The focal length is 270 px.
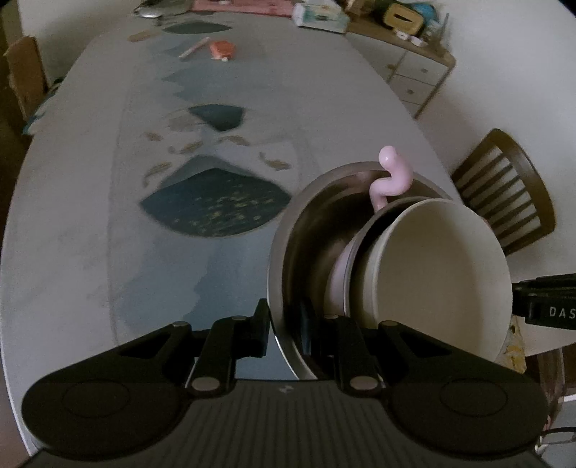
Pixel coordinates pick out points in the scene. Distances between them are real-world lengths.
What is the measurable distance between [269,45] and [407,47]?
2.156ft

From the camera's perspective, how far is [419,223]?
14.4 cm

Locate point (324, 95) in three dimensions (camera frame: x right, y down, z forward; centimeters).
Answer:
(8.1, -29.2, 49.0)

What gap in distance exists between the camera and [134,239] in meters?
0.282

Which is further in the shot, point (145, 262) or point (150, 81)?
point (150, 81)

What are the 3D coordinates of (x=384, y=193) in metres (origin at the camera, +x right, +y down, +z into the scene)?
(0.064, -0.029, 0.163)

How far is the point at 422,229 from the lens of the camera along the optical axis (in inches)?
5.78

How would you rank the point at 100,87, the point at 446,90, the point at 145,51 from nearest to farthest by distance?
the point at 100,87 < the point at 145,51 < the point at 446,90

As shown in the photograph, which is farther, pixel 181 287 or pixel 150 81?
pixel 150 81

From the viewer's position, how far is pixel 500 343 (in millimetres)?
118

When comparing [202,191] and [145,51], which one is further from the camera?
[145,51]

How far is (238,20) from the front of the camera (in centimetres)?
60.3

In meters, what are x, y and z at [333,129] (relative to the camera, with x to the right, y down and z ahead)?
(0.086, -0.194, 0.444)

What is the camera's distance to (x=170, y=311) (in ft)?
0.855

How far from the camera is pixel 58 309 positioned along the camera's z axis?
0.727ft

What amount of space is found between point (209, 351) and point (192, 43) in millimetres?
686

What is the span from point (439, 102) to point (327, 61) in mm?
840

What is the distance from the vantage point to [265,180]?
1.182ft

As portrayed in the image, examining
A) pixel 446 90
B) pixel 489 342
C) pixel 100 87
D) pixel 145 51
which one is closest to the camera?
pixel 489 342

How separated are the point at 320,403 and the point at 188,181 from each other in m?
0.328

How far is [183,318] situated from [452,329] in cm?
24.7

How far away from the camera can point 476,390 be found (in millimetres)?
47

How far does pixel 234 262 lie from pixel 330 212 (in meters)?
0.161
